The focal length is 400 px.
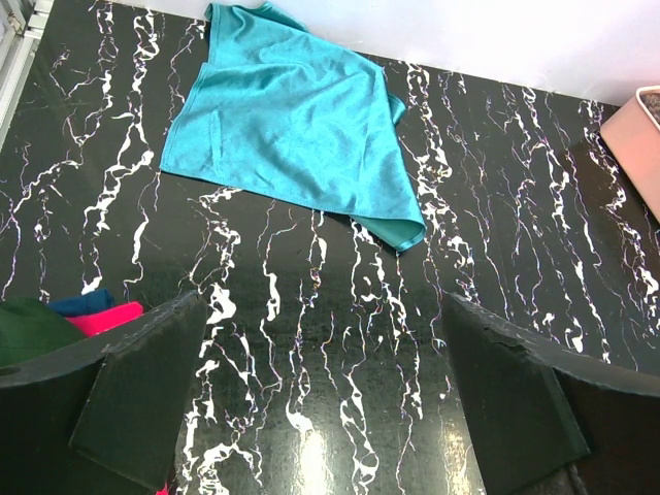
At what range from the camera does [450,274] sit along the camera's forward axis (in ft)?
1.636

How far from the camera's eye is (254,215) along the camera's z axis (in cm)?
46.2

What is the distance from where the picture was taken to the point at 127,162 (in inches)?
17.64

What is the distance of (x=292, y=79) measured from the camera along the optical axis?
0.544 metres

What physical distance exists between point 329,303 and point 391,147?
229 mm

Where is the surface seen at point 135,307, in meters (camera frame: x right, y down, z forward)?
(-0.173, 0.050, 0.354)

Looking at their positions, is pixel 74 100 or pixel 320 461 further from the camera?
pixel 74 100

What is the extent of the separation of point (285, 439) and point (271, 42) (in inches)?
19.84

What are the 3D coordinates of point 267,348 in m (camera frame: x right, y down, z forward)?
(-0.065, 0.098, 0.407)

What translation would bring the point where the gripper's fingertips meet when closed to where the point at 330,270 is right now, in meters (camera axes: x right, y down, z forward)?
(0.001, 0.003, 0.310)

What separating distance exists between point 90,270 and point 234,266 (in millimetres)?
139

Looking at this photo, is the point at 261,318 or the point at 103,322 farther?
the point at 261,318

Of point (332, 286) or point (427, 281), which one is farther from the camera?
point (427, 281)

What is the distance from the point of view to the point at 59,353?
0.285ft

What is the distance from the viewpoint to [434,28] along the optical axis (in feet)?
1.927

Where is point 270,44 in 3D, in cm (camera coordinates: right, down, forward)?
(-8.5, -28.8, 55.7)

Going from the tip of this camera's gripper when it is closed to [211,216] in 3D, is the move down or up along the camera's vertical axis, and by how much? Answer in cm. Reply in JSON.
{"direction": "up", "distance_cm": 5.9}

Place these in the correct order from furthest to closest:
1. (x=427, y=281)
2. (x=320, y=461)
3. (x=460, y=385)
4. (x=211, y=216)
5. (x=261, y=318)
(x=427, y=281) → (x=211, y=216) → (x=261, y=318) → (x=320, y=461) → (x=460, y=385)

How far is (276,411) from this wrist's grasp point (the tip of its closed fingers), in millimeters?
277

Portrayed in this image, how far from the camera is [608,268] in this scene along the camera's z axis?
0.573 meters

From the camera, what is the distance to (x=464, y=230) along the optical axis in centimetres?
53.2

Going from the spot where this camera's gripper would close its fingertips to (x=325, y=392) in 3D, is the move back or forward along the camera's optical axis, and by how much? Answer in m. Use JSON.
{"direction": "forward", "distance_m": 0.254}

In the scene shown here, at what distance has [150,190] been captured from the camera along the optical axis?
0.442 meters

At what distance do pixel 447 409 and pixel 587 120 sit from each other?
0.588 m

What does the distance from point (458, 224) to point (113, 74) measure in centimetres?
47.5

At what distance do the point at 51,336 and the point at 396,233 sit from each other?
1.156ft

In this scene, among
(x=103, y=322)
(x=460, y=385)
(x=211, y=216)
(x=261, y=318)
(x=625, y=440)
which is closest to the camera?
(x=625, y=440)
